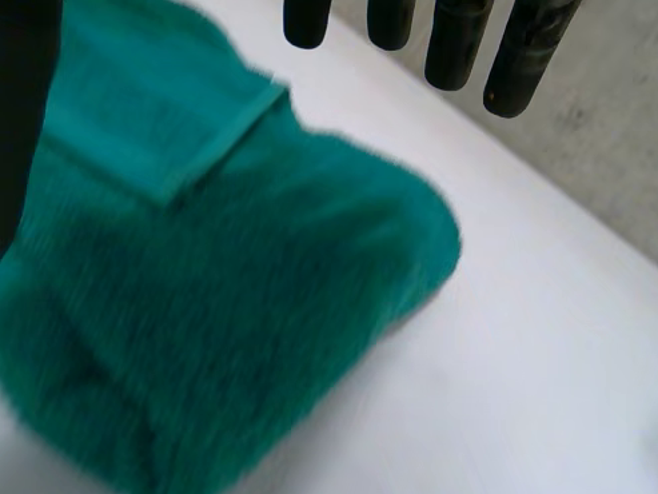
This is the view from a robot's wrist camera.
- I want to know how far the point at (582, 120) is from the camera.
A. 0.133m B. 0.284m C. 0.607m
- C. 0.607m
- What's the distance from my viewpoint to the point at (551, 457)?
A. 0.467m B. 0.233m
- B. 0.233m
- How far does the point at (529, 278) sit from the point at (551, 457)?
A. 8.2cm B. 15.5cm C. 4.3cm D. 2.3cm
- B. 15.5cm
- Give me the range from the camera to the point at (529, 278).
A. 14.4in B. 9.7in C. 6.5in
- A. 14.4in
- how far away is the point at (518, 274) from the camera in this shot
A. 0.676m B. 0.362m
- B. 0.362m
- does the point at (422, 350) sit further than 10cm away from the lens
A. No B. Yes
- B. Yes
